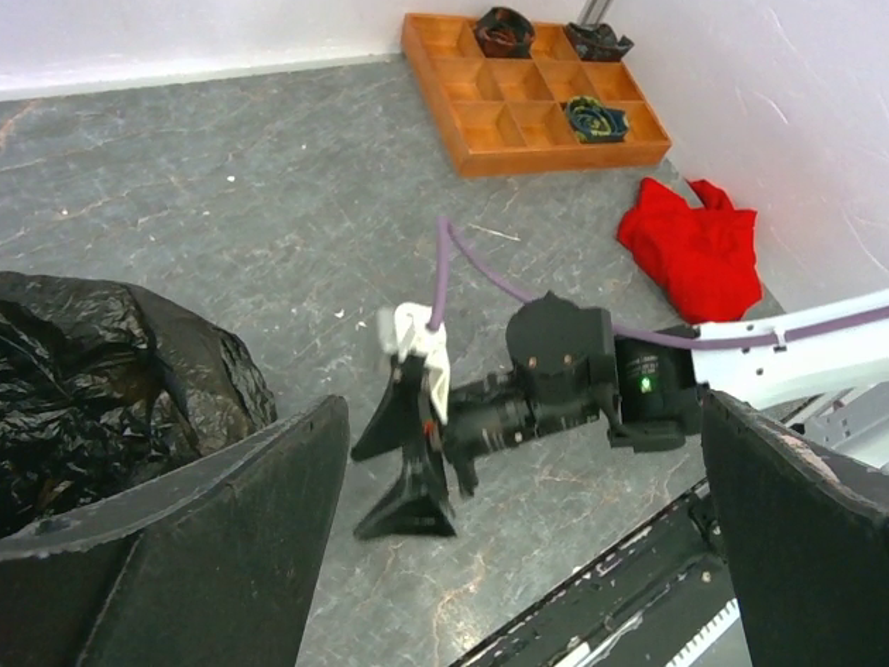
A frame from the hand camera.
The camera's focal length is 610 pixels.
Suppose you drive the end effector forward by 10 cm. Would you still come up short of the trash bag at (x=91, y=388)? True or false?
False.
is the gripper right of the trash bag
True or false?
True.
